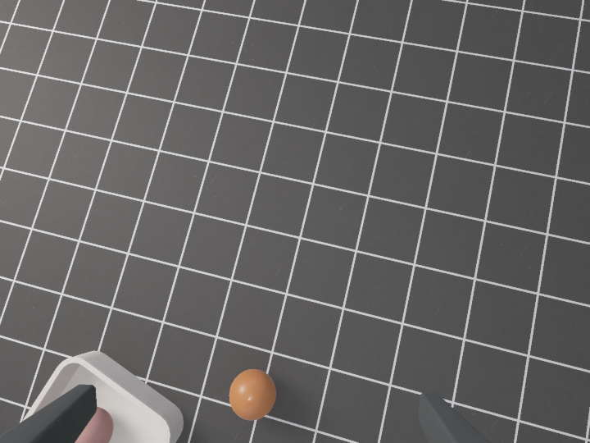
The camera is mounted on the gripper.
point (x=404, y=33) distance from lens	405 mm
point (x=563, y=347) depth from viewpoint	343 mm
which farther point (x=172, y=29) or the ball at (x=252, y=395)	point (x=172, y=29)
